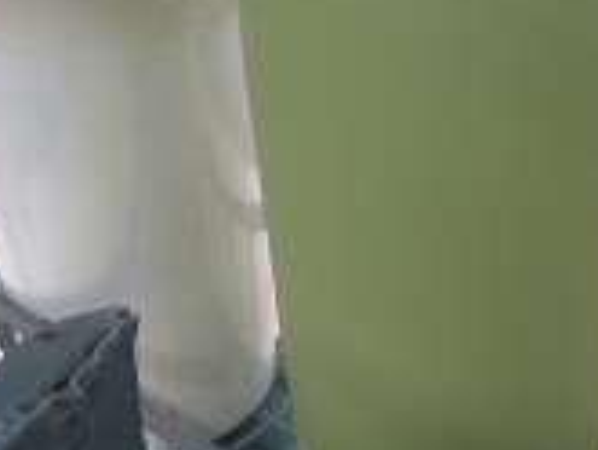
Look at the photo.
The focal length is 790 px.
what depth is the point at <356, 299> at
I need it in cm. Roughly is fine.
From the lens, the point at <356, 299> is about 12 cm away.
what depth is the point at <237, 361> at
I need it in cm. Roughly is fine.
From the lens, the point at <237, 361> is about 23 cm away.
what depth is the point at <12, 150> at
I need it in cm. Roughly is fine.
From the lens, the point at <12, 150> is about 19 cm away.
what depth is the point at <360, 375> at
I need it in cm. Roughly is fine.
From the lens, the point at <360, 375> is about 13 cm away.
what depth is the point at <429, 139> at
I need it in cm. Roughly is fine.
From the lens, the point at <429, 139> is about 11 cm away.
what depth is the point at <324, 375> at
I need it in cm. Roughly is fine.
From the lens, the point at <324, 375> is about 14 cm away.
